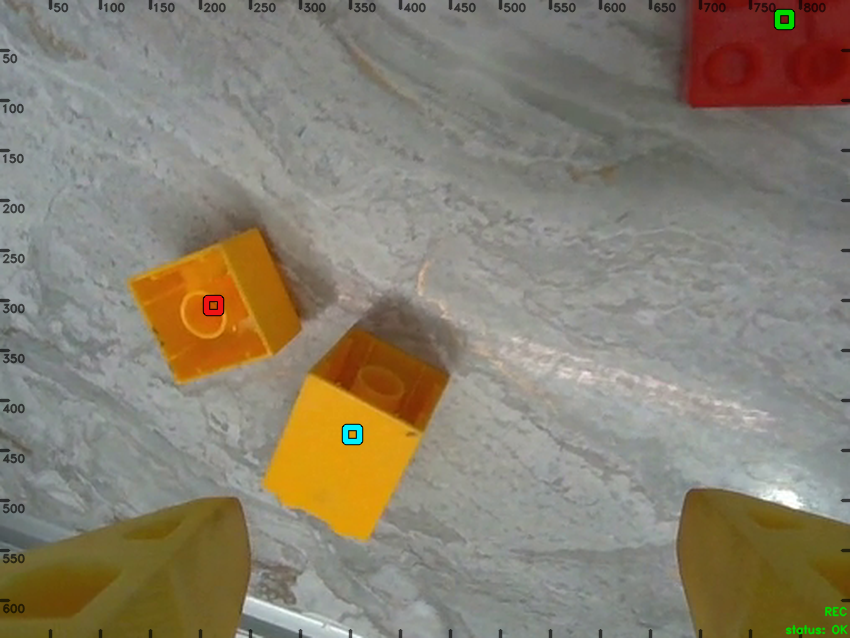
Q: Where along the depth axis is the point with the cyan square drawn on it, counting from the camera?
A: 159 mm
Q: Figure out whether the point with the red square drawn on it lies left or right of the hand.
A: left
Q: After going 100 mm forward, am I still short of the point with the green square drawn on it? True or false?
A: false
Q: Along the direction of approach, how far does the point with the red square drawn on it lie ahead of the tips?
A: 83 mm
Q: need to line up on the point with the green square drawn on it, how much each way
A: right by 63 mm / up by 64 mm
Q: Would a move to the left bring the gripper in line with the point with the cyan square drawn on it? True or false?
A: true
